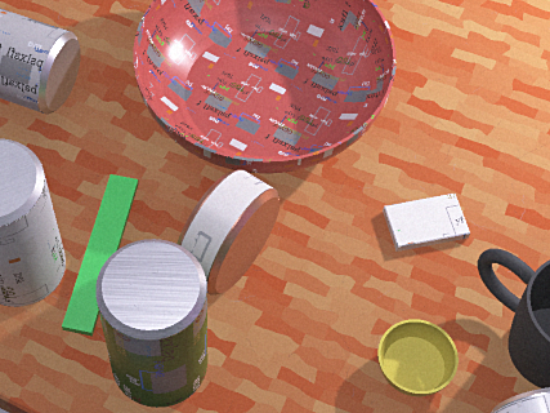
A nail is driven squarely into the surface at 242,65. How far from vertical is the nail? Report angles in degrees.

0

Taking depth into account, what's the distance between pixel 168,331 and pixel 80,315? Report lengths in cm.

14.6

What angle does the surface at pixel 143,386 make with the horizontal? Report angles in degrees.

90

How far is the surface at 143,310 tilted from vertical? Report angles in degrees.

90

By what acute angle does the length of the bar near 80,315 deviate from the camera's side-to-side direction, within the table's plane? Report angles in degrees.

79

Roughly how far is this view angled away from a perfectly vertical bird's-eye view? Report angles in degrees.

31

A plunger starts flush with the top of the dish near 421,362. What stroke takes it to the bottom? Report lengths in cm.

1.6

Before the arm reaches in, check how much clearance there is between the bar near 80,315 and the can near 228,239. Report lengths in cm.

5.3

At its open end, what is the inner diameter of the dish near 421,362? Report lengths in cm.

5.0

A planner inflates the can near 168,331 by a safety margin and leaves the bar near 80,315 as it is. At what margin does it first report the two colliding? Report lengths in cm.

1.9

